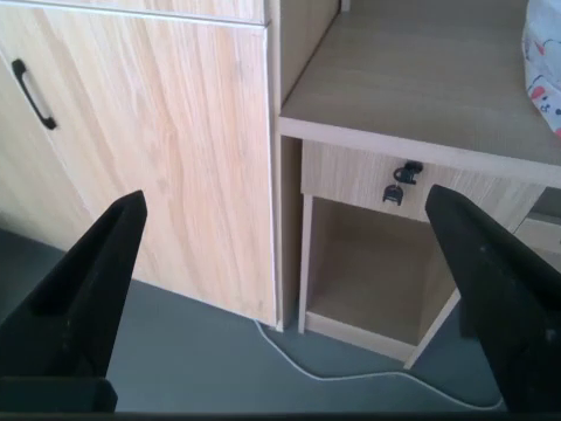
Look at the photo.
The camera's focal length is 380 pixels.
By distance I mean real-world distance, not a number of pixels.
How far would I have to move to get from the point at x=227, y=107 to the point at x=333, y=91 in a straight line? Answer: Approximately 14.5 centimetres
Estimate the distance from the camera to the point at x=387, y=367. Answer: Approximately 97.6 centimetres
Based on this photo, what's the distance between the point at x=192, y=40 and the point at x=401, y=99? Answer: Approximately 27.4 centimetres
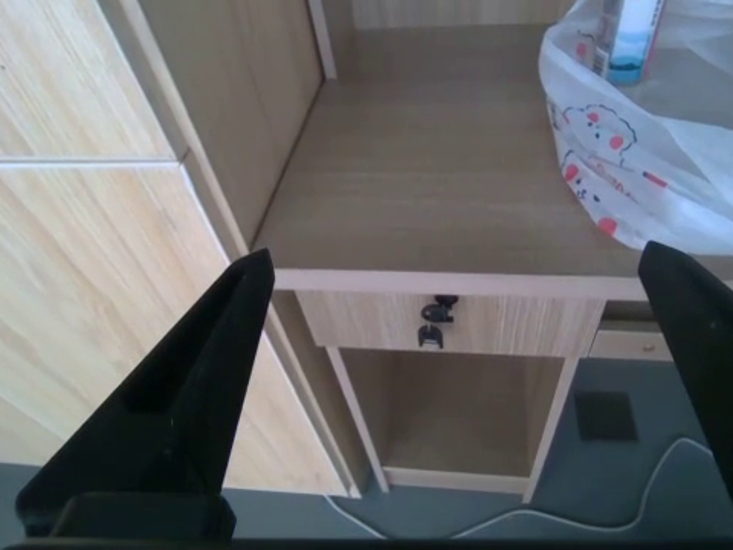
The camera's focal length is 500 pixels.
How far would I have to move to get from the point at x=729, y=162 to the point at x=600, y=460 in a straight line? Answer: Approximately 81.3 centimetres
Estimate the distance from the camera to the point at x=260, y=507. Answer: Approximately 97.1 centimetres
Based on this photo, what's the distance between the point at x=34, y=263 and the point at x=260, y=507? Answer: Approximately 67.1 centimetres
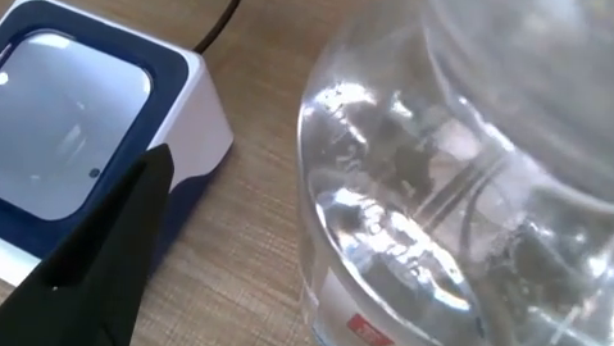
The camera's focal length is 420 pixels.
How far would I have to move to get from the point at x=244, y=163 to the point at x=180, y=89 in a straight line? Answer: Approximately 6.8 centimetres
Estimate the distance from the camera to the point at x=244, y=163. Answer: Approximately 21.9 centimetres
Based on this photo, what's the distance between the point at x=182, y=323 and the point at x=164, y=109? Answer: Approximately 9.6 centimetres
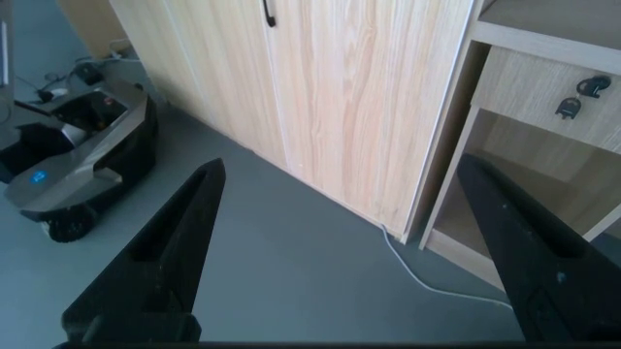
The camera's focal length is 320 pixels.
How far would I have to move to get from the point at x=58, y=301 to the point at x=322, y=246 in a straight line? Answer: Approximately 77.4 centimetres
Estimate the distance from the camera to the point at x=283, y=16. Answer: Approximately 65.9 centimetres
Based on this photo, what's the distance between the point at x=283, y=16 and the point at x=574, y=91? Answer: Approximately 52.6 centimetres
